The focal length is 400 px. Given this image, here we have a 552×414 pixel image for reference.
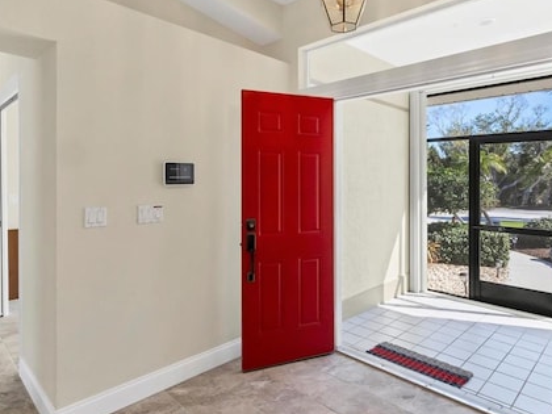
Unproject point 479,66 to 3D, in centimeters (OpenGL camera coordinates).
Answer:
(129, 90, -248)

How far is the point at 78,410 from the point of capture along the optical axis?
248 centimetres

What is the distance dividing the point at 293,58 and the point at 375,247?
238cm

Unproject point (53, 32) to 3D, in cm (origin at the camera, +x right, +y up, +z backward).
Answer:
(-125, 99, -223)

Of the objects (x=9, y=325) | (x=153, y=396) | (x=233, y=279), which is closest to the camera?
(x=153, y=396)

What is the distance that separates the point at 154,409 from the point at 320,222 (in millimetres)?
1772

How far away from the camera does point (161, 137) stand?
2765 mm

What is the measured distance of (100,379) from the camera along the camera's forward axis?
2583 mm

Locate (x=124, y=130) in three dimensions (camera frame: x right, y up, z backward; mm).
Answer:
(-968, 493, -2571)

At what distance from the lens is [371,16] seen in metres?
2.95

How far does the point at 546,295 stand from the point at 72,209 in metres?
4.69

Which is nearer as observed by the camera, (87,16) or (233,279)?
(87,16)

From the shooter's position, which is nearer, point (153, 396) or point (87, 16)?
point (87, 16)

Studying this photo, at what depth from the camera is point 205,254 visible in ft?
10.3

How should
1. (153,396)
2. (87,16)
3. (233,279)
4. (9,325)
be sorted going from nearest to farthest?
1. (87,16)
2. (153,396)
3. (233,279)
4. (9,325)

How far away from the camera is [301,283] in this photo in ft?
11.0

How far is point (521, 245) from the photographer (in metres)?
4.61

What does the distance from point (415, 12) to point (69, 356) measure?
123 inches

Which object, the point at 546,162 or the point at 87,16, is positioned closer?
the point at 87,16

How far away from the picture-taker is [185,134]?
291 centimetres

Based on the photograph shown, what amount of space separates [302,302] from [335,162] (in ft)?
3.98

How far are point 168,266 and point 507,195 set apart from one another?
3.94 meters

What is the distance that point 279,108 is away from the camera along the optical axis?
3114 millimetres
